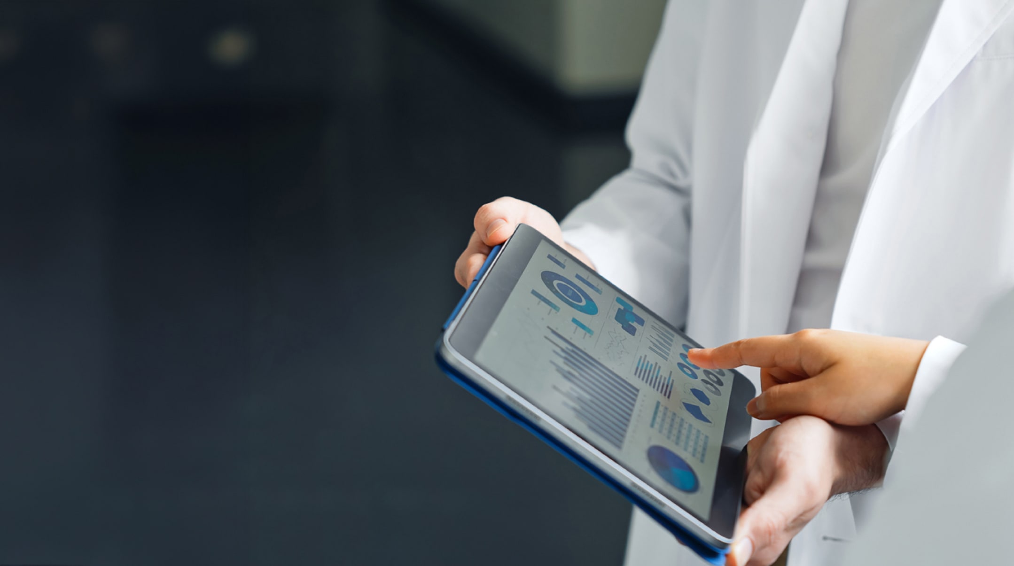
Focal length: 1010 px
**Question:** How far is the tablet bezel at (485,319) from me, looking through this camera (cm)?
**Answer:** 65.4

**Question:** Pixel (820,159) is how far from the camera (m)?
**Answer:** 0.898

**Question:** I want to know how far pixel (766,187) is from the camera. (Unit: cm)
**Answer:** 89.1

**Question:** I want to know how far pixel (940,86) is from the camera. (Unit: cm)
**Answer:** 78.6

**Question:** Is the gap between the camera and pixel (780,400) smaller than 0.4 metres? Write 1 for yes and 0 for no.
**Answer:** 0

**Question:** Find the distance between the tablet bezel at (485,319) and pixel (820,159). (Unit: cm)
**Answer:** 40.4

